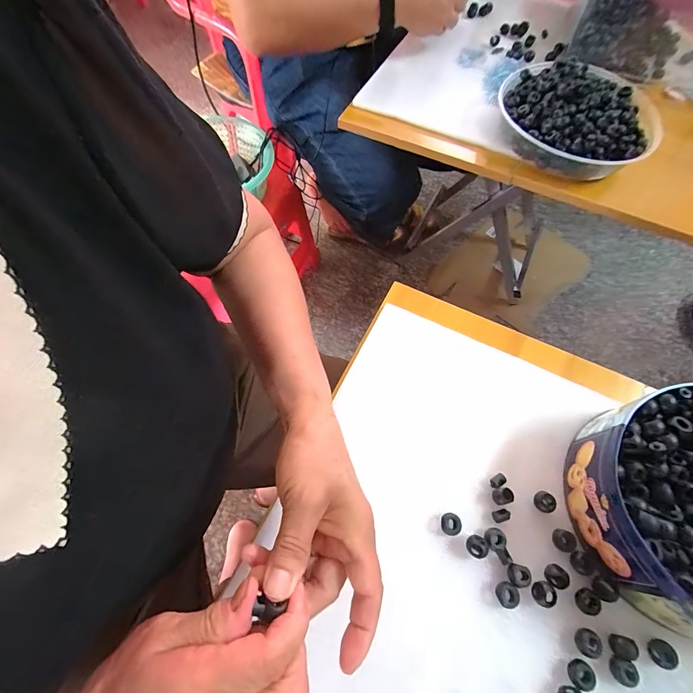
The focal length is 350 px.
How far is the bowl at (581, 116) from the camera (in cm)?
53.4
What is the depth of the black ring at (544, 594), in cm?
28.3
